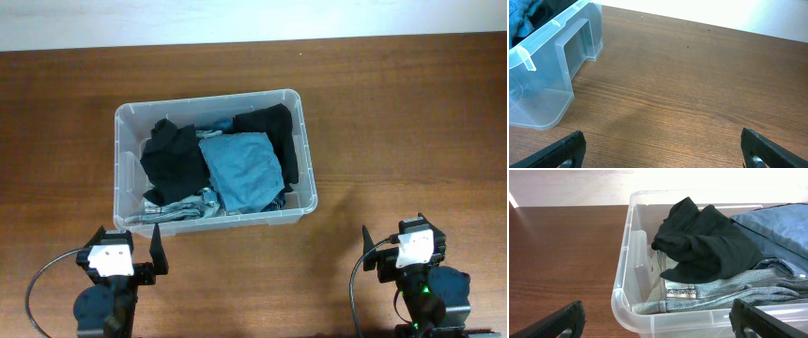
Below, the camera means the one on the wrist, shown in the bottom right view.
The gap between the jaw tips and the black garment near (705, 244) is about 10 cm.
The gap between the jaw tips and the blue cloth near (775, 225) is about 21 cm.
